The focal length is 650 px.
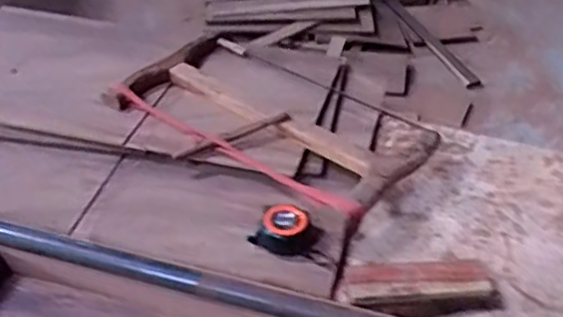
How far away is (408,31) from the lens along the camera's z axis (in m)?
2.368

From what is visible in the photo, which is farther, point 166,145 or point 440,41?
point 440,41

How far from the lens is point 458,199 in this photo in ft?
2.825

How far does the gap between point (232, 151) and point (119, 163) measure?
15.6cm

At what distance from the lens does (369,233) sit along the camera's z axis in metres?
0.826

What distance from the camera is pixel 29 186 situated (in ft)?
3.065

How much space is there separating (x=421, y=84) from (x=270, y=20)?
58.6cm

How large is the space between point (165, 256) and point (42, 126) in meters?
0.297

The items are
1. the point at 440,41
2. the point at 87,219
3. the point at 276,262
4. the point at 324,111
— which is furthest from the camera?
the point at 440,41

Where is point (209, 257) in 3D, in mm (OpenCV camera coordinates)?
(-87, 120, 797)

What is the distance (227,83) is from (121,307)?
42.9 centimetres

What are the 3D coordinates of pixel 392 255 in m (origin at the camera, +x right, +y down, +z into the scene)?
(0.136, 0.119, 0.799)

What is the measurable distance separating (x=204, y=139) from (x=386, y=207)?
0.257 m

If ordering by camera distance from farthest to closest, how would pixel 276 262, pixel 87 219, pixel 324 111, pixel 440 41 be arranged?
pixel 440 41 → pixel 324 111 → pixel 87 219 → pixel 276 262

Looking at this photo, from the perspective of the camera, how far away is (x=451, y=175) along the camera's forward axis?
0.899 meters

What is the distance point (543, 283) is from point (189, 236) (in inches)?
16.86

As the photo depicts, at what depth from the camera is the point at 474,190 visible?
87.3 cm

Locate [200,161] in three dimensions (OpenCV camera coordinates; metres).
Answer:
(-0.111, 0.005, 0.900)

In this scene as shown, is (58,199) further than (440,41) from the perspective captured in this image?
No

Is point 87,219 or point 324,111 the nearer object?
point 87,219

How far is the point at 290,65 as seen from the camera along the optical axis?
1086 mm

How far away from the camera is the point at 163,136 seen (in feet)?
3.042

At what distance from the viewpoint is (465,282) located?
73.8cm
